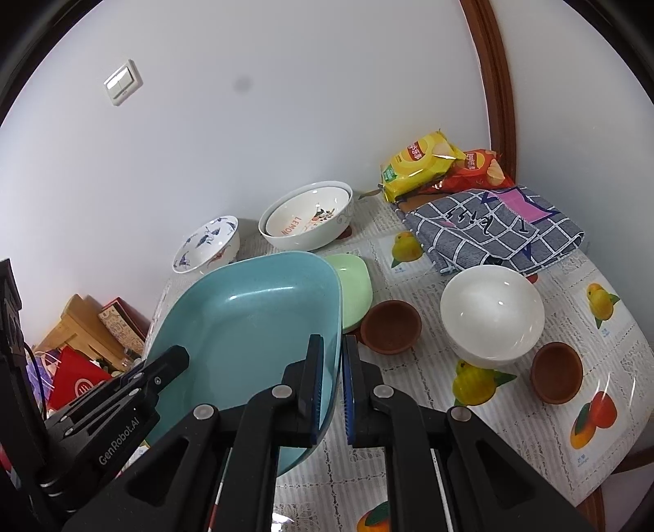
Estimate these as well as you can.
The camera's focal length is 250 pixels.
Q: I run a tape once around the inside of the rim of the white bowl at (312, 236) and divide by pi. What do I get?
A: 7.3 inches.
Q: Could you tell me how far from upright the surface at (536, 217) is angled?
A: 82 degrees.
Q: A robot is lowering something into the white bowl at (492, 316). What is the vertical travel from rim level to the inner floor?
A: 2.0 inches.
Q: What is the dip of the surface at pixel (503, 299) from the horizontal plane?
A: 63 degrees.
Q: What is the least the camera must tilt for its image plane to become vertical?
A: 40 degrees.
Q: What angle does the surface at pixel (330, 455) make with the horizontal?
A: 0 degrees.
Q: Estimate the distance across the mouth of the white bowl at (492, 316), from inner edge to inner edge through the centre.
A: 4.4 inches.
